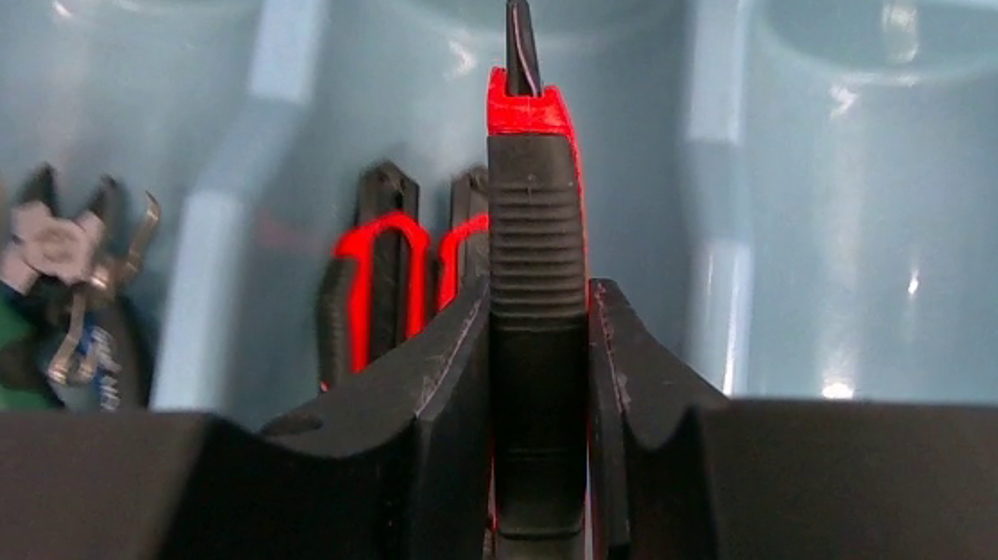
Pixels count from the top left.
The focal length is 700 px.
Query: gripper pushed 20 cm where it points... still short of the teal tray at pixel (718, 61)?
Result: no
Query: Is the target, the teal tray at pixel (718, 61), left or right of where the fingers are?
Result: right
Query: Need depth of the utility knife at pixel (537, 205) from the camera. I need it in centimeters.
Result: about 12.1 cm
